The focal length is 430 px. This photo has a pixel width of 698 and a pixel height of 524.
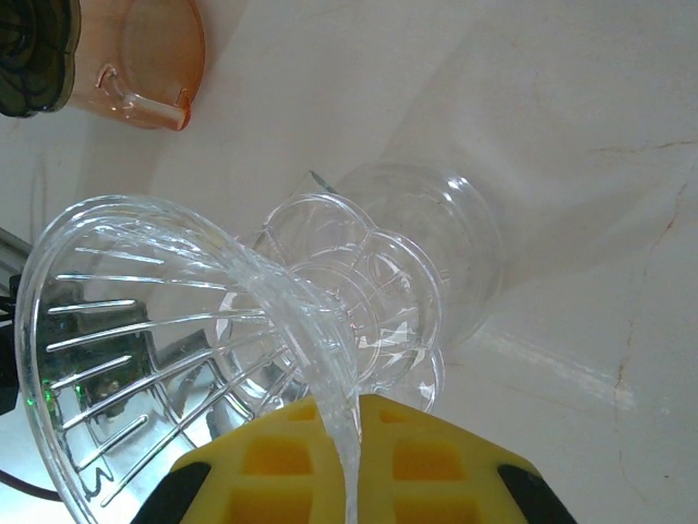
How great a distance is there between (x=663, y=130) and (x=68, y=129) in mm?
424

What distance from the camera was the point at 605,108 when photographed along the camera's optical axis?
0.618 feet

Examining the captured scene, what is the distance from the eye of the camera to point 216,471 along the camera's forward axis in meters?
0.061

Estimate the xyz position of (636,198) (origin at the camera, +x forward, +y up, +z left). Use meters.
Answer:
(0.190, 0.029, -0.130)

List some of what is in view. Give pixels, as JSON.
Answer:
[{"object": "clear vessel", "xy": [464, 246]}, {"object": "clear ribbed dripper", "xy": [143, 317]}]

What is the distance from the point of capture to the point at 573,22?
18.6 centimetres

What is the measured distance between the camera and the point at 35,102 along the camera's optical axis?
0.744ft

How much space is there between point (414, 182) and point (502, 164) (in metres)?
0.047

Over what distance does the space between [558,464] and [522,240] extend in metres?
0.127

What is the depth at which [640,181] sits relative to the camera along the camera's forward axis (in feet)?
0.618

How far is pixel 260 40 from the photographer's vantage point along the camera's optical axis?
261 millimetres

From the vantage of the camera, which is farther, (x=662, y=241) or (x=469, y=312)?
(x=469, y=312)

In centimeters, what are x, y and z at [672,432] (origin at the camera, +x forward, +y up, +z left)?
(20.5, -8.2, -15.7)

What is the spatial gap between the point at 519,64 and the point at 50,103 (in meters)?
0.238

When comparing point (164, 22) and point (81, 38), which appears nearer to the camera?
point (81, 38)

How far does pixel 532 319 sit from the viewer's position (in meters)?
0.224

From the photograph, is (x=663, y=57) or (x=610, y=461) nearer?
(x=663, y=57)

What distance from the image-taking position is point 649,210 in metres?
0.189
